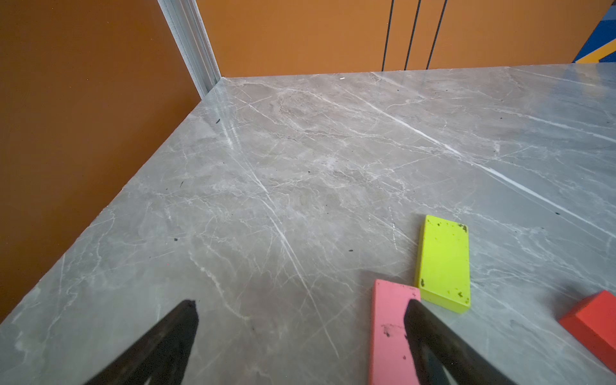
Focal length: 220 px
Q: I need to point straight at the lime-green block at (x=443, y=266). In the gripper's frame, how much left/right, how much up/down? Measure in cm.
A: Right by 10 centimetres, down by 3 centimetres.
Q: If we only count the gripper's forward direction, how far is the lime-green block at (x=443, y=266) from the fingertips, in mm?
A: About 51 millimetres.
